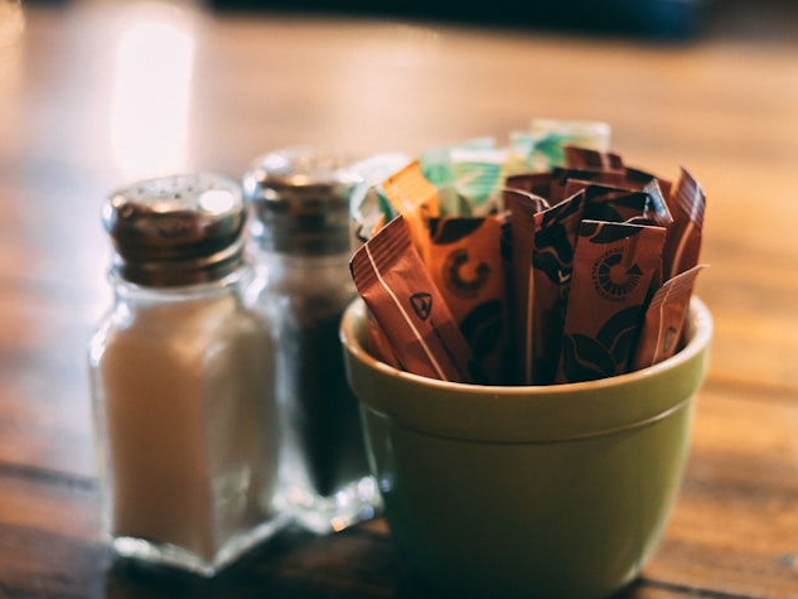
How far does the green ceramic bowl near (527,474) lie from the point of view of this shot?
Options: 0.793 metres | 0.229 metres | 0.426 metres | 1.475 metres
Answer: 0.426 metres
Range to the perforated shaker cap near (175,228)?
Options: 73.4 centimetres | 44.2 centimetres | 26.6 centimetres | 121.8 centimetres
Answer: 44.2 centimetres
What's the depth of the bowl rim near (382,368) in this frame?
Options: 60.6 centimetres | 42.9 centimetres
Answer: 42.9 centimetres
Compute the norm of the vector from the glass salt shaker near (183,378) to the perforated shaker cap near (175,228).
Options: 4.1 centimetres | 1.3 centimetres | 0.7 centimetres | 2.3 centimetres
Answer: 4.1 centimetres
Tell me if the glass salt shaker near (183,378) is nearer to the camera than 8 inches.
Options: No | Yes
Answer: No
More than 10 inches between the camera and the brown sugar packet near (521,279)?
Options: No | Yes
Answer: Yes
